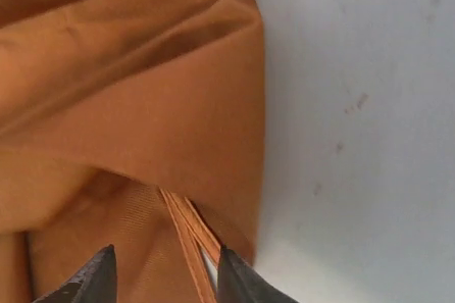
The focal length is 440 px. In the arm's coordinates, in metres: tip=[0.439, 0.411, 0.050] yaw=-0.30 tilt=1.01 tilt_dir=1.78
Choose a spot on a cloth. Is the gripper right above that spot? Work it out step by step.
Cloth: at (66, 76)
Going straight down, the gripper lands at: (215, 248)
Gap right in the picture ≈ -0.083 m
Gap up in the picture ≈ 0.078 m
Picture right, in the arm's axes = (cos(yaw), sin(yaw)) = (cos(-0.30), sin(-0.30)) = (0.955, -0.296)
Picture up, in the arm's axes = (-sin(yaw), cos(yaw)) = (0.296, 0.955)
Move = gap right × picture right + gap up × picture up = -0.083 × (0.955, -0.296) + 0.078 × (0.296, 0.955) = (-0.056, 0.099) m
New position = tip + move = (0.439, 0.411) + (-0.056, 0.099) = (0.383, 0.510) m
Distance to move = √((-0.056)² + 0.099²) = 0.114 m
Lined up (within 0.02 m)? 0.114 ≥ 0.02, so no
